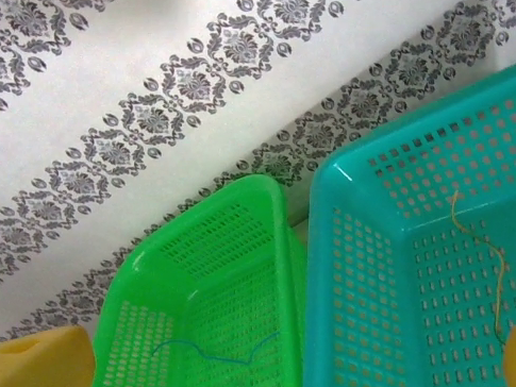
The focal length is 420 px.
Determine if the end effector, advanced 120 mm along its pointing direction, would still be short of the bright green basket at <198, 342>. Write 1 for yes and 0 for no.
1
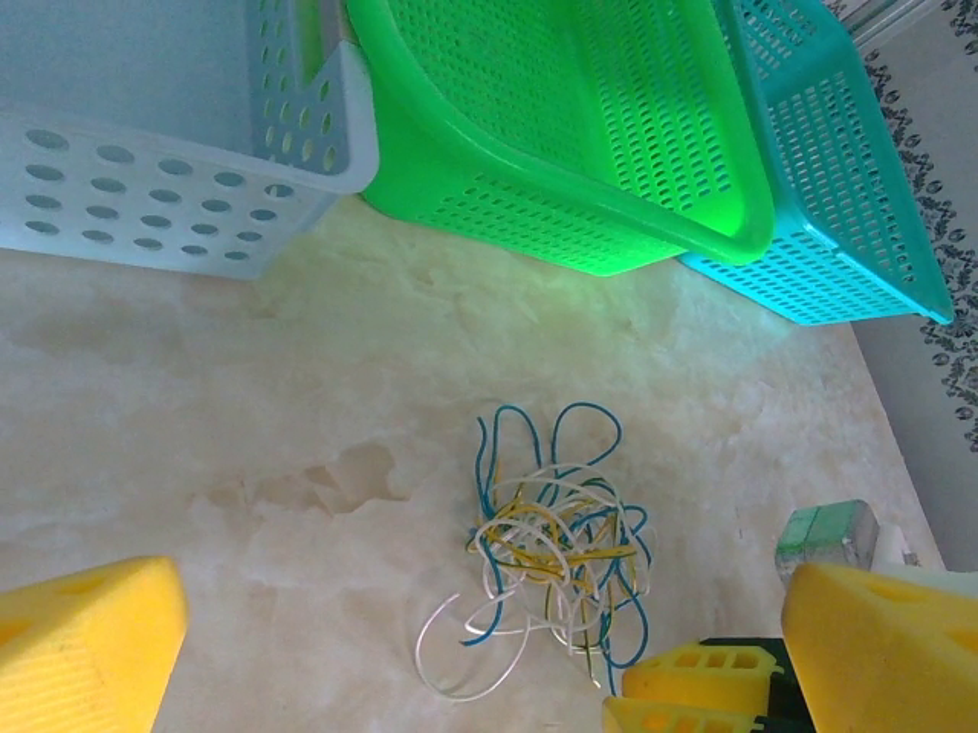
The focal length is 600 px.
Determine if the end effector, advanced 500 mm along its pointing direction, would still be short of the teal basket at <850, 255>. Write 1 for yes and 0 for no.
0
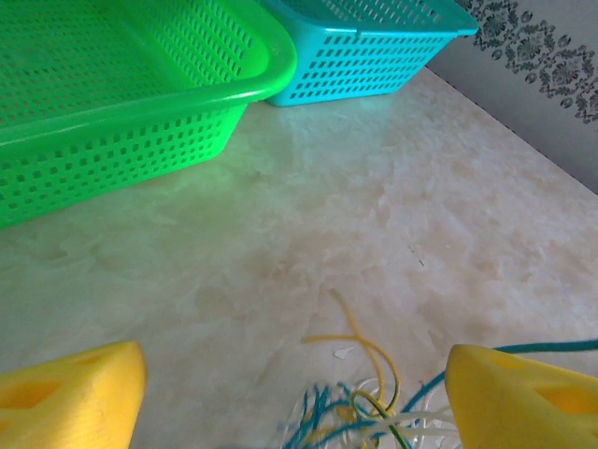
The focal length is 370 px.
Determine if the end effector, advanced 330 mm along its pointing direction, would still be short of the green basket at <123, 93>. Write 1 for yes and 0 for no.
0
